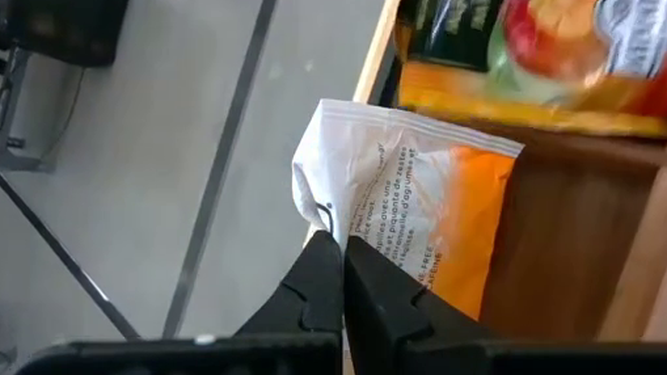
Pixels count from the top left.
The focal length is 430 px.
Q: how far between the point at (277, 137) and the sachet at (434, 206)
A: 1.30 m
Q: What distance is there between the point at (5, 84) and the point at (433, 244)?
A: 2.73 m
Q: What distance separates the sachet at (434, 206) from the camera?
A: 0.12 m
Q: How far into the scene is the point at (277, 137), counting from the camera?
A: 1.39 m
Q: Which is nearest the camera out of the point at (433, 244) and the point at (119, 168)?
A: the point at (433, 244)
